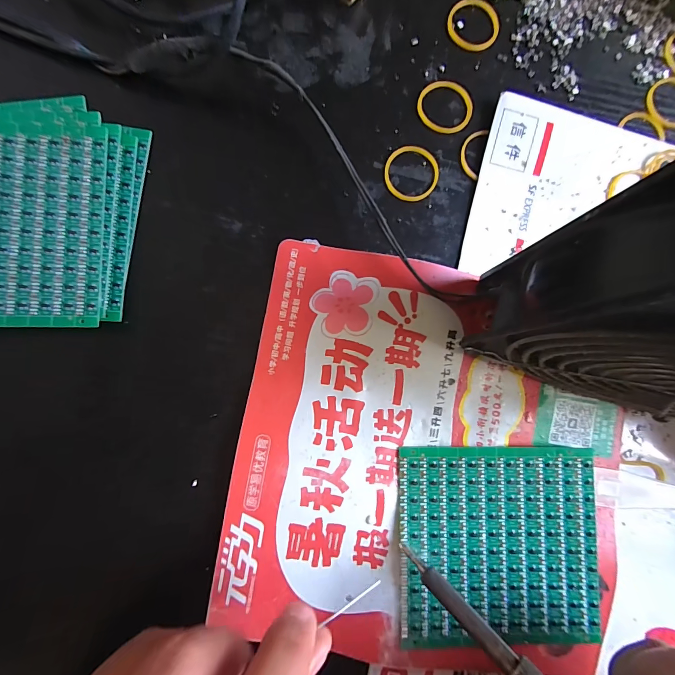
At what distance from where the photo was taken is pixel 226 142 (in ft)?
0.594

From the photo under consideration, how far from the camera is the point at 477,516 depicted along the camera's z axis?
17.2 cm

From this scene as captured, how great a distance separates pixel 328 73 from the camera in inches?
7.36

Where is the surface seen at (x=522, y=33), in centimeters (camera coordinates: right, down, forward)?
(10.7, -17.6, 19.7)

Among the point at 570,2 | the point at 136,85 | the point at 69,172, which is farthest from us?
the point at 570,2

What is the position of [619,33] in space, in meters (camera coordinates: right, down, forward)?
(0.167, -0.180, 0.202)

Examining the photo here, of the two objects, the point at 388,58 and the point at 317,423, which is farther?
the point at 388,58

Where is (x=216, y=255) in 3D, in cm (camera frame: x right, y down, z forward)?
(-6.3, -4.2, 17.6)

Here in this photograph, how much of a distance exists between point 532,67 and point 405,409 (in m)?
0.209

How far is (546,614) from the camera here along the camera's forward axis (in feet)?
0.554

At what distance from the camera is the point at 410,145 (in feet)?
0.618

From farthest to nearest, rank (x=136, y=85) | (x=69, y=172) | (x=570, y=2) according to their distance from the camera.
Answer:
(x=570, y=2) → (x=136, y=85) → (x=69, y=172)

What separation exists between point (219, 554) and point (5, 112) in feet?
0.761

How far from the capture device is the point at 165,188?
175 mm

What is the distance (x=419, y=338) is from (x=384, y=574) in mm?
119

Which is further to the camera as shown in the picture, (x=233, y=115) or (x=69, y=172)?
(x=233, y=115)

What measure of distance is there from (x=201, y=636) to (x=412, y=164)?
0.741 ft

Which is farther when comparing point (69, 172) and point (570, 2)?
point (570, 2)

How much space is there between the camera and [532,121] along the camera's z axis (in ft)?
0.616

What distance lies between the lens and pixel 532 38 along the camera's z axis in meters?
0.197

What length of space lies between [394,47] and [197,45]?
105 millimetres

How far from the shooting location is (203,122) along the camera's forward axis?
0.181 meters
